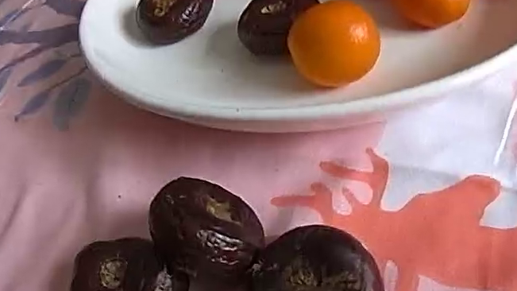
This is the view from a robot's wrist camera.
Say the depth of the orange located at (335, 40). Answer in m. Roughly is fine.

0.18

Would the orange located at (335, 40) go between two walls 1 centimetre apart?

no

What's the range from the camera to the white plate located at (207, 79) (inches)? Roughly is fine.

9

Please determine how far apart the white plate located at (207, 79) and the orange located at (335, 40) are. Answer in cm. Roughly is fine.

7

